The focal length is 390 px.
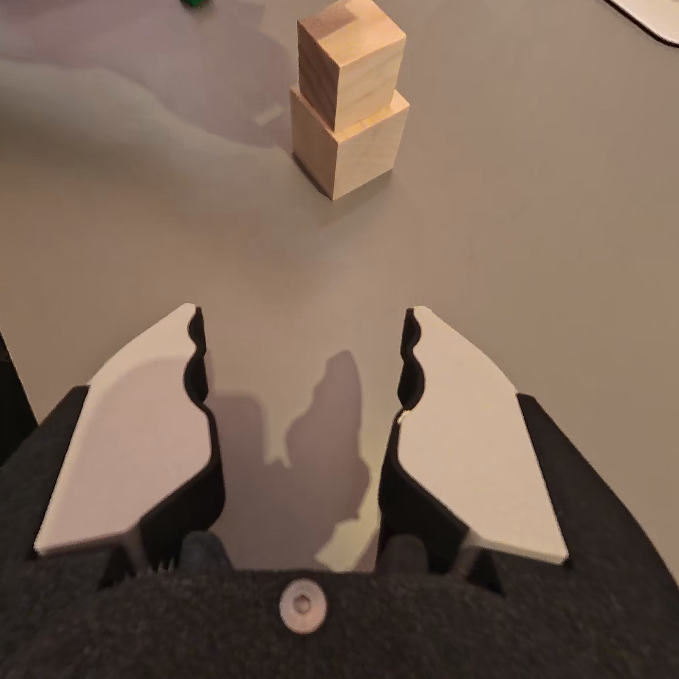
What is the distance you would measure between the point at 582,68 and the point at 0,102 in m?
0.44

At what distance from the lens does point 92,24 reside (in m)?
0.30

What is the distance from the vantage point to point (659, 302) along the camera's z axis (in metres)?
0.26

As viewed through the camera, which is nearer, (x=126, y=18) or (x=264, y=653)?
(x=264, y=653)

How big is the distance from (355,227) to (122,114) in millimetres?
194

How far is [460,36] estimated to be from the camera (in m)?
0.32

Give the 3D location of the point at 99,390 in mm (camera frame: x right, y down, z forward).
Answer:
(-54, 12, 83)

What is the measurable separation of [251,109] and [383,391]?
22.6 centimetres

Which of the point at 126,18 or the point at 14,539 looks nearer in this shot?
the point at 14,539

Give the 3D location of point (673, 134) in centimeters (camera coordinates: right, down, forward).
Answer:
(23.6, -14.6, 30.0)

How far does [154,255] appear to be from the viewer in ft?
0.79

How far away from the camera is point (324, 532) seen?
20.1 centimetres

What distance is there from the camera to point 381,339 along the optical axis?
23.6cm

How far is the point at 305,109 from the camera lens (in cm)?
22.5

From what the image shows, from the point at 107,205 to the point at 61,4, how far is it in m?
0.21

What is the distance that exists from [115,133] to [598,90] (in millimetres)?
359

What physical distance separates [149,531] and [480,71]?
369 mm

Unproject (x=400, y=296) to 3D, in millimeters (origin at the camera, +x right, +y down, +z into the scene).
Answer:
(36, -26, 246)

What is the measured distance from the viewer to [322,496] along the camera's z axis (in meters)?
0.21

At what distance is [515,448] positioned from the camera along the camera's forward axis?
3.12 inches
